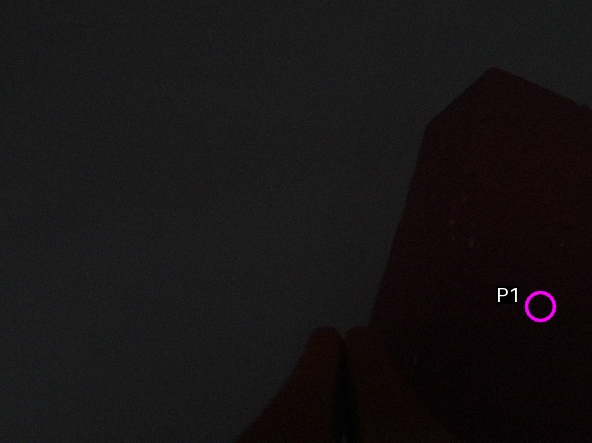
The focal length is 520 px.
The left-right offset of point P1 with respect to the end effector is 51 mm to the right.
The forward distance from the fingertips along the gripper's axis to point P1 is 19 mm.
